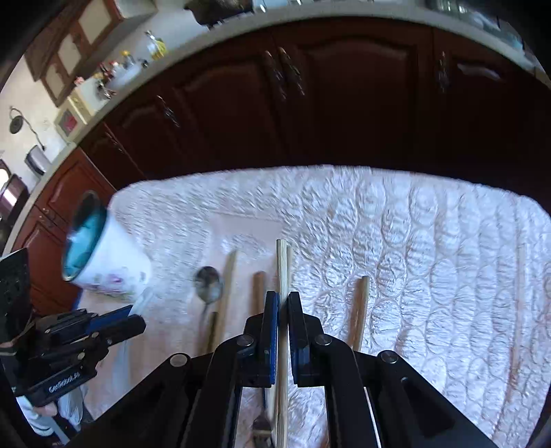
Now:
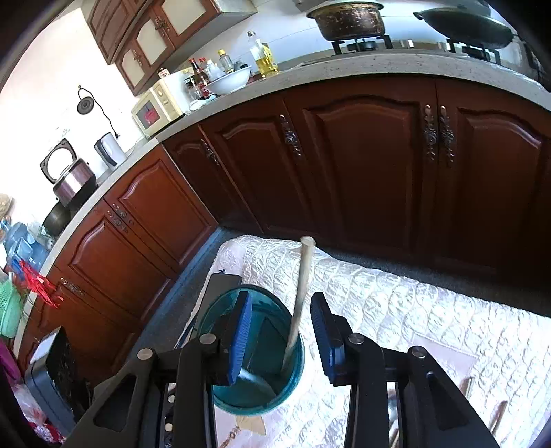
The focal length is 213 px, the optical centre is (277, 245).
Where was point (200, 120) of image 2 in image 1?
[103, 117]
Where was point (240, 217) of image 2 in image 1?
hidden
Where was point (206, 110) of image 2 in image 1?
[107, 107]
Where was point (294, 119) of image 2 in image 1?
[168, 97]
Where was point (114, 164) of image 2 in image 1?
[42, 173]
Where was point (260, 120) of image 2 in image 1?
[145, 105]
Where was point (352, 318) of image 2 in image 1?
[170, 217]
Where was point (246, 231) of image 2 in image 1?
hidden
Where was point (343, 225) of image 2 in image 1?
hidden
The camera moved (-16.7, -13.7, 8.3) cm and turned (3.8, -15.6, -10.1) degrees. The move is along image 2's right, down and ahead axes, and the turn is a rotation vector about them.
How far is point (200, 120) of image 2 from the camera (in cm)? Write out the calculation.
Same point in image 1: (103, 117)
Lens distortion: too large to triangulate
Depth ≈ 67.6 cm
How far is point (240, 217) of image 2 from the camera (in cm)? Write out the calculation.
Same point in image 1: hidden, so can't triangulate
Depth ≈ 113.6 cm
